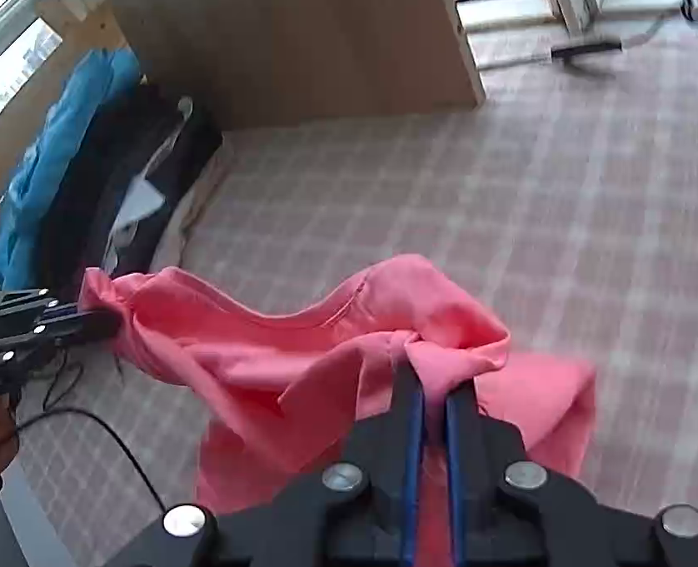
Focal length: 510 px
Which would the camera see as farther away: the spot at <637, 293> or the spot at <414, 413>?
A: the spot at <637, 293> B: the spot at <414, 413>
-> A
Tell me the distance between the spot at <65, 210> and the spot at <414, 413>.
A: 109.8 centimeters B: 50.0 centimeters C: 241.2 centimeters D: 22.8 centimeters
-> B
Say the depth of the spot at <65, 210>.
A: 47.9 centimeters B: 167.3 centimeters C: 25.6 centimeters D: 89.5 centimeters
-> A
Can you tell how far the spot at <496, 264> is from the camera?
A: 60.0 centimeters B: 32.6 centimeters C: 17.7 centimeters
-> B
